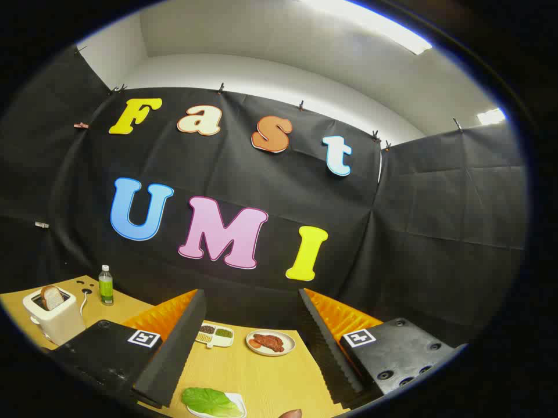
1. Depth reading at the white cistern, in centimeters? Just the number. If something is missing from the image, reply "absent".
absent
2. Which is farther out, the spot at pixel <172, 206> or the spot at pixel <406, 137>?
spot at pixel <406, 137>
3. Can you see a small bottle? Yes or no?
yes
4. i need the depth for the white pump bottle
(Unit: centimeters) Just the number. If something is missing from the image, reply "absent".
absent
